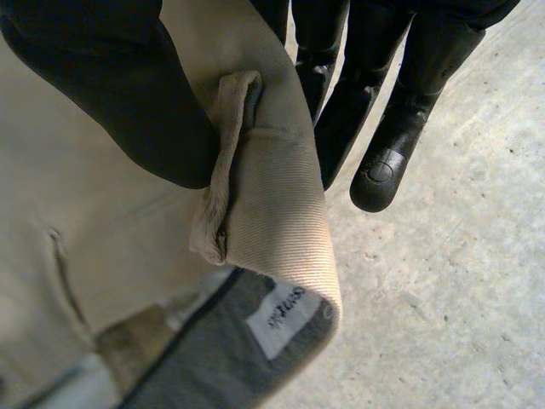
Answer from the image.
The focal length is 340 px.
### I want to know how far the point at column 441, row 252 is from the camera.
0.701 m

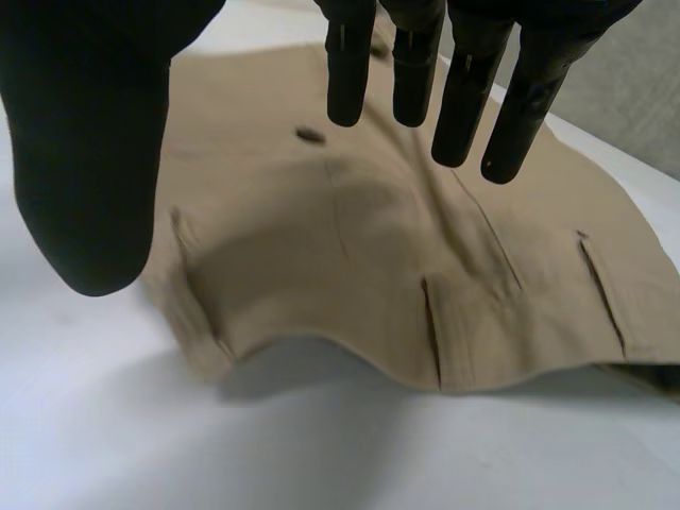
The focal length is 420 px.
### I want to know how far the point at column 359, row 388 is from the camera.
0.165 m

